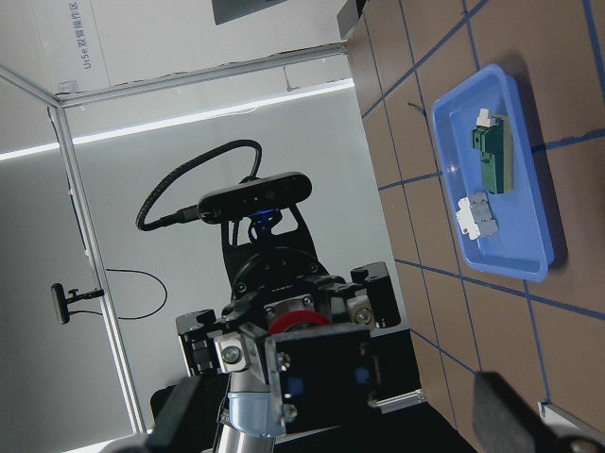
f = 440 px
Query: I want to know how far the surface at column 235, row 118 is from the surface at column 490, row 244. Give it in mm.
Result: 1762 mm
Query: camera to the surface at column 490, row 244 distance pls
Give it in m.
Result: 0.823 m
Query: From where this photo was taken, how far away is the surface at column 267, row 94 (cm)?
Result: 231.2 cm
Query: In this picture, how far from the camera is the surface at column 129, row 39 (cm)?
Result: 226.0 cm
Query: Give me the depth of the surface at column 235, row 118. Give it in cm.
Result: 231.7 cm
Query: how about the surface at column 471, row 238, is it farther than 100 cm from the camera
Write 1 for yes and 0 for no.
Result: 0
